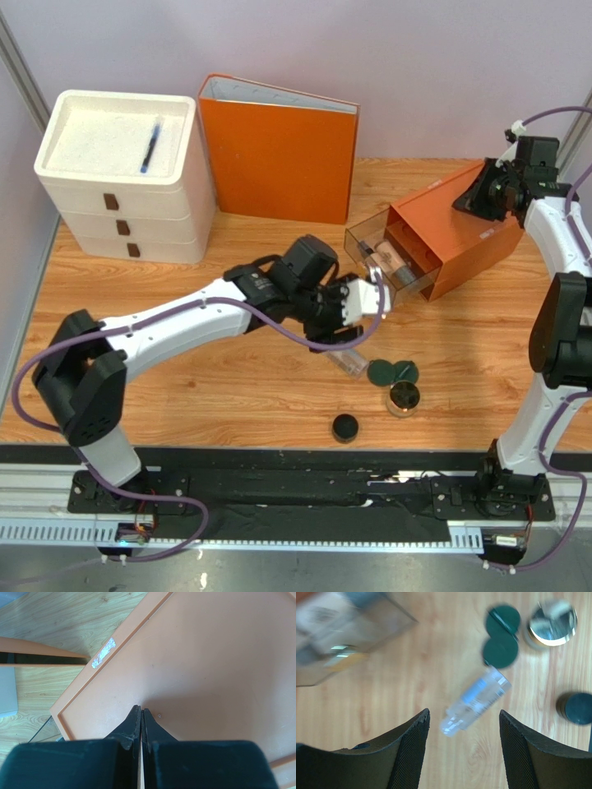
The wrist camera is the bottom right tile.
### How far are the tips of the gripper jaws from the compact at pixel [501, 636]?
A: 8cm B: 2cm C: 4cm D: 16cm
D

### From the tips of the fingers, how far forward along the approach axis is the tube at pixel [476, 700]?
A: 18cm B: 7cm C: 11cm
B

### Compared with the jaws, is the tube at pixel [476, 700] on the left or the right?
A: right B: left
A

